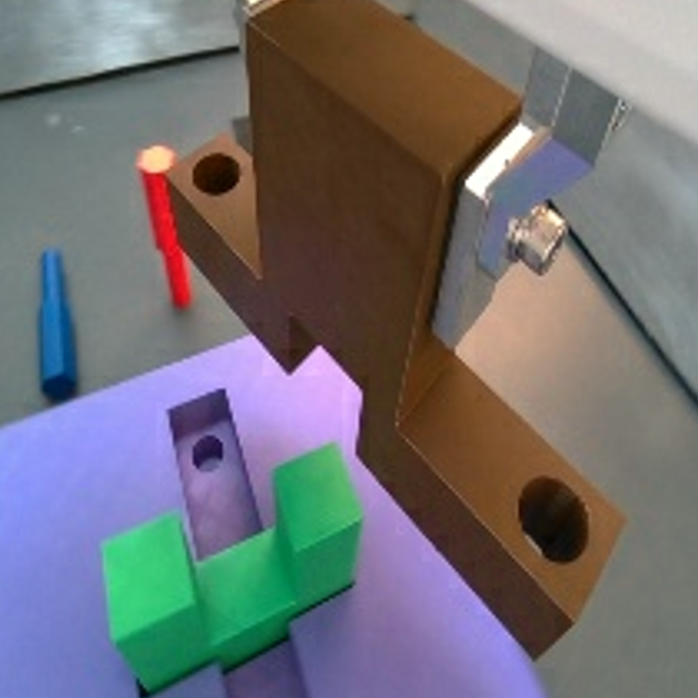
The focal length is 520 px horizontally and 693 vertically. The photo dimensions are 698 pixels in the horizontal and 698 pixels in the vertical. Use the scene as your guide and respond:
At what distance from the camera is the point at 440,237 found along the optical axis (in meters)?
0.119

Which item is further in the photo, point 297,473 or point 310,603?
point 310,603

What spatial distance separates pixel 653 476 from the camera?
0.361 meters

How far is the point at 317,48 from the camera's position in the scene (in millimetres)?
125

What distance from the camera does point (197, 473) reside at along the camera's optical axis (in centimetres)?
29.9

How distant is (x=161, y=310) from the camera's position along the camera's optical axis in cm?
39.7

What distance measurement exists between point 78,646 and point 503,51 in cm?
54.8

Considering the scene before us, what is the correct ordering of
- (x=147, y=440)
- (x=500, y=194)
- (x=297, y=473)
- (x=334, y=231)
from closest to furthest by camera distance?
(x=500, y=194) → (x=334, y=231) → (x=297, y=473) → (x=147, y=440)

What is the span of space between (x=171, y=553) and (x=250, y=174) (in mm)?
119

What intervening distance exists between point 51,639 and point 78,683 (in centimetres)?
2.0

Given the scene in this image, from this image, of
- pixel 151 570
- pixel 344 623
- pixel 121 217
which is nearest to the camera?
pixel 151 570

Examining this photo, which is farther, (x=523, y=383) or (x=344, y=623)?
(x=523, y=383)

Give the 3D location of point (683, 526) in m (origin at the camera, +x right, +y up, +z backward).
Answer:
(0.217, -0.087, -0.346)

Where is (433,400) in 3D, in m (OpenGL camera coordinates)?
(0.027, -0.012, -0.170)

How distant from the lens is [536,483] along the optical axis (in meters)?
0.163

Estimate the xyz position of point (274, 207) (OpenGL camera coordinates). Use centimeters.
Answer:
(-2.3, 3.3, -15.9)

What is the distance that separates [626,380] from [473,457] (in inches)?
11.57

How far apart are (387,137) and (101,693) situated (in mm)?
218

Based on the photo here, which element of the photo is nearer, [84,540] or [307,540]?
[307,540]

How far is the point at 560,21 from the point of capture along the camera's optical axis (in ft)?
0.211

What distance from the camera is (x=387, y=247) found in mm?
128

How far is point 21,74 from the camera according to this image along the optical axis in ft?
1.657

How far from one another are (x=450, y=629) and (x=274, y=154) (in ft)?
0.619
